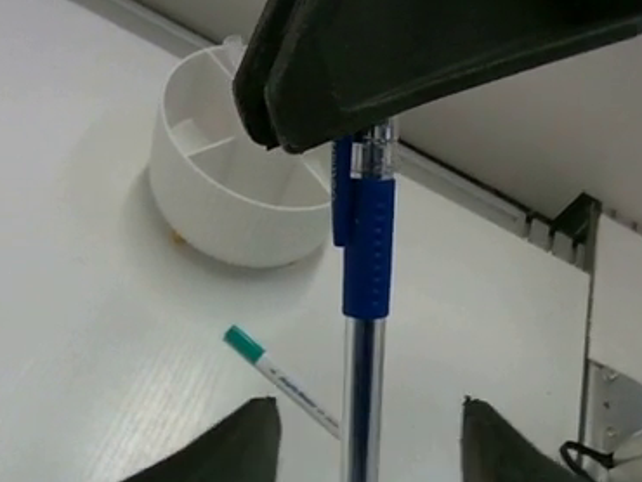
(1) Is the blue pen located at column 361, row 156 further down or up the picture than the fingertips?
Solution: up
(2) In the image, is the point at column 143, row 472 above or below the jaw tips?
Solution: below
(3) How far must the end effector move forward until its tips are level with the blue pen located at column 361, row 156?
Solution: 2.8 cm
